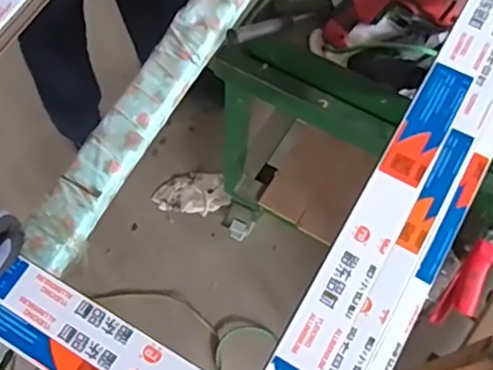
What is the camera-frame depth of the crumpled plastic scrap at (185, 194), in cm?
159.0
